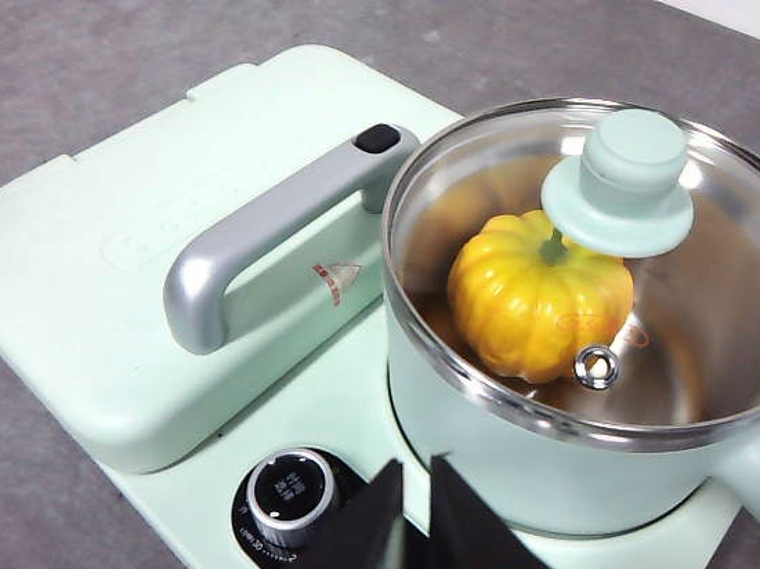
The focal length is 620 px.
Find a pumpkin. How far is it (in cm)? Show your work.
Location: (528, 311)
Edges: (457, 254), (600, 342)
Span in the image = √((600 - 457)² + (342 - 254)²) = 168 px
Physical span ≈ 7.2 cm
Distance from the camera = focal length · physical span / span in the image = 620 · 7.2 / 168 = 26.6 cm
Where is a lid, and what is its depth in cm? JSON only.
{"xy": [735, 318], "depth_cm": 25.1}
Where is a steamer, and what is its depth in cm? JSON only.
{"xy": [514, 470], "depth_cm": 21.3}
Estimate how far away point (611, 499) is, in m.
0.217
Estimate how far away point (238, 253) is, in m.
0.241
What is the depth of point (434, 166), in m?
0.252
